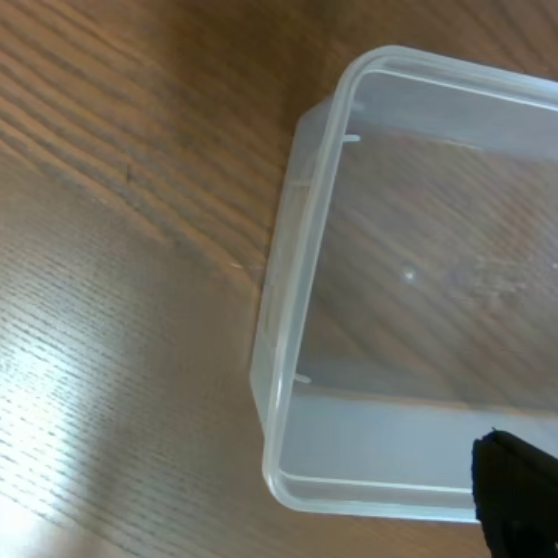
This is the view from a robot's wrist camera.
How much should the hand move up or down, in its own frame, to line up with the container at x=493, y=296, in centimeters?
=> down 7.5
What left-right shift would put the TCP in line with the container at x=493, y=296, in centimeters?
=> right 16.6
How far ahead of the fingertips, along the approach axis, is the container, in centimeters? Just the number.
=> 20.7
